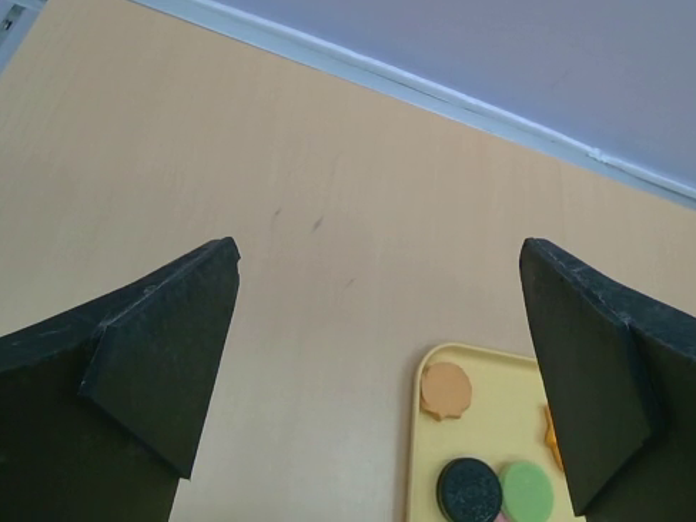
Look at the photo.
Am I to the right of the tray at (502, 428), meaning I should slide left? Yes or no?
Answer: no
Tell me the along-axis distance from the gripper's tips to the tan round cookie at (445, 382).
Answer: Something like 7.0 cm.
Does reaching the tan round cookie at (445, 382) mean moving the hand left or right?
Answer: That's right.
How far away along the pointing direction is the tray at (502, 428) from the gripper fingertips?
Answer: The tray at (502, 428) is 4.6 cm ahead.
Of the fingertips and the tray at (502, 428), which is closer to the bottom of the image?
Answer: The tray at (502, 428) is nearer the bottom of the image than the fingertips.
